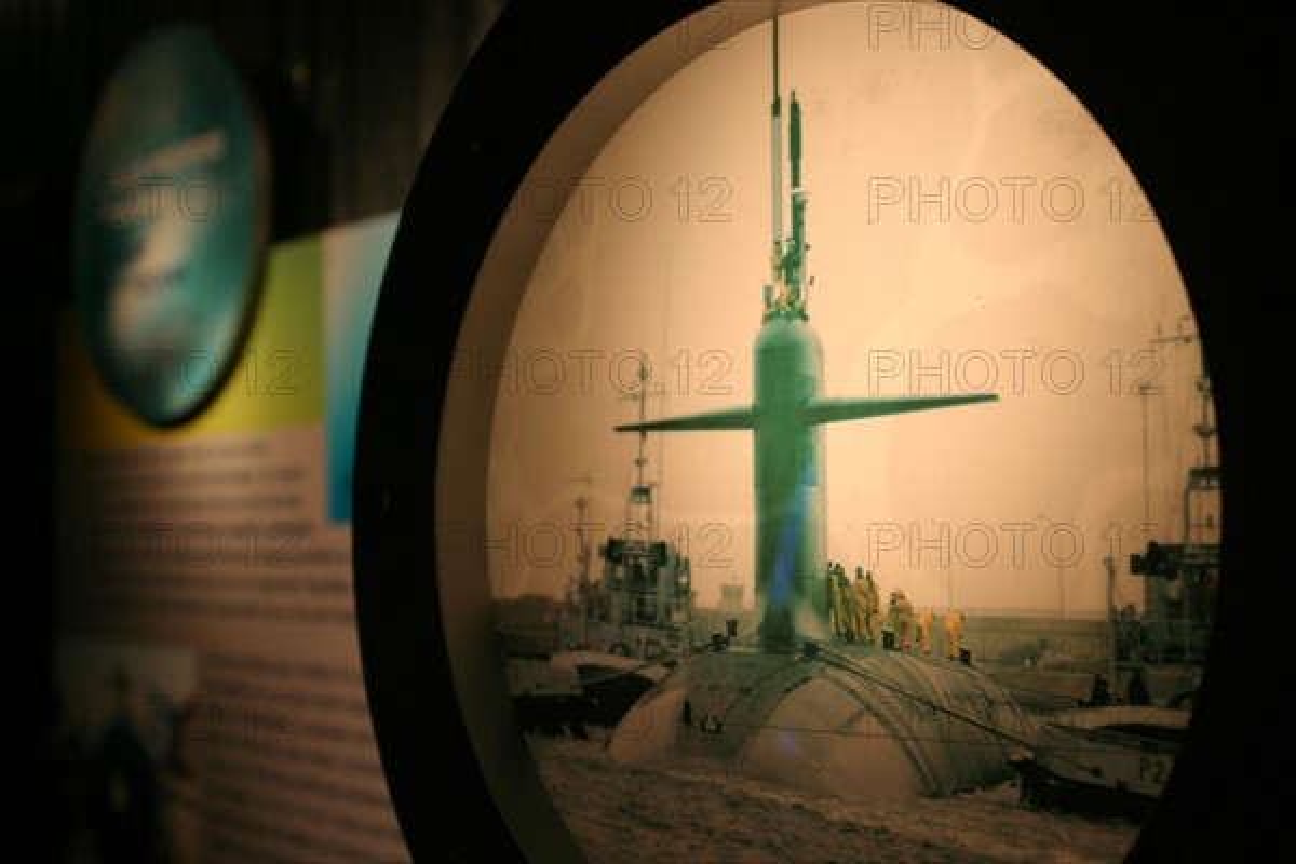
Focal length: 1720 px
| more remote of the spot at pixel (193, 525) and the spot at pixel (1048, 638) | spot at pixel (193, 525) |
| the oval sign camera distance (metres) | 1.96 |
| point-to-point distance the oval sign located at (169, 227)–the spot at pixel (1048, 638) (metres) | 1.25 |
